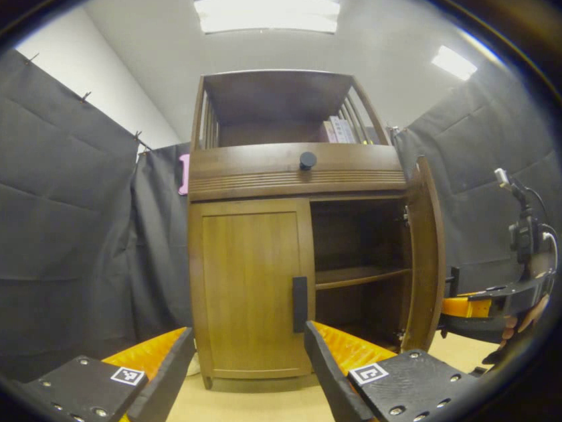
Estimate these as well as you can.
What's the depth to the brown wooden shoe cabinet @ <296, 170>? Give it in cm. 56.7
Estimate the true distance between the surface at <385, 221> and the brown wooden shoe cabinet @ <296, 170>. Give it in cm. 38.6
From the camera, how far is the surface at <375, 231>? Give it in cm. 77.0
Does the surface at <320, 185> lie beyond 70 cm of the camera? No.
Do you think the surface at <397, 225> or the surface at <232, 345> is closer to the camera? surface at <232, 345>
